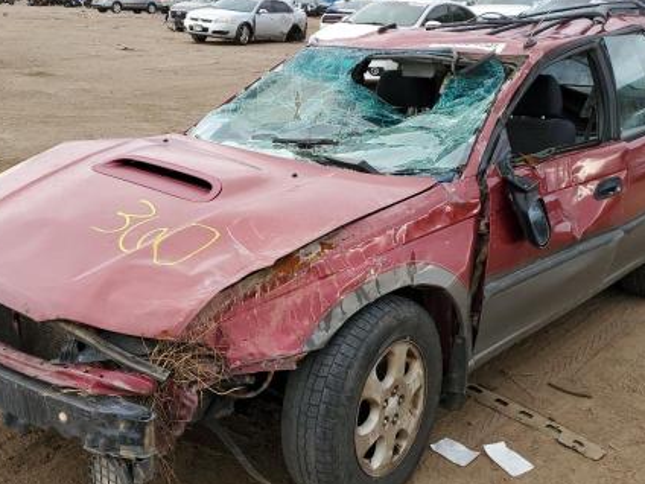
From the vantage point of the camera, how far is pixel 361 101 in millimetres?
3785

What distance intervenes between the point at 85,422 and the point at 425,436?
134 centimetres

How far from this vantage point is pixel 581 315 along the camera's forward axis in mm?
4636

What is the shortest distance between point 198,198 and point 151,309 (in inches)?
23.7

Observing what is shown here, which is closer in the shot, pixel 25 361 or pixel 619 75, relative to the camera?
pixel 25 361

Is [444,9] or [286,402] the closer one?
[286,402]

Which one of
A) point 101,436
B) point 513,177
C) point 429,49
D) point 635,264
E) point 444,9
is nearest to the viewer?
point 101,436

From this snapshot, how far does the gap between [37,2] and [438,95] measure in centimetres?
4343

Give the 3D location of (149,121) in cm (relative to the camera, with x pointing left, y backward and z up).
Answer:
(230, -1024, 161)

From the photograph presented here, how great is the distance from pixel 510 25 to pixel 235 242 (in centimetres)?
229

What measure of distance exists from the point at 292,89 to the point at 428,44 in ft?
2.34

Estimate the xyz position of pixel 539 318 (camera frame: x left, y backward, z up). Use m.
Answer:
(-1.00, -3.53, -0.36)

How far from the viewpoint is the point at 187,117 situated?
10590 mm

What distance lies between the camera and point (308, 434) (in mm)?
2419

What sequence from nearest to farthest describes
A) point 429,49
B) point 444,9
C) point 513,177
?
point 513,177 → point 429,49 → point 444,9

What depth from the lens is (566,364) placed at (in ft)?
13.2

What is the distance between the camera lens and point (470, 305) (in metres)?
3.00

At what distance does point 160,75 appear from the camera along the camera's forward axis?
14800mm

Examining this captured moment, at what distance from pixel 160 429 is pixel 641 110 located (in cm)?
314

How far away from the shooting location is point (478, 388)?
12.1 ft

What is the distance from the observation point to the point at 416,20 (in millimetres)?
15932

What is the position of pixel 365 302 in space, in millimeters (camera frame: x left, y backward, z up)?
(-141, -2477, -196)
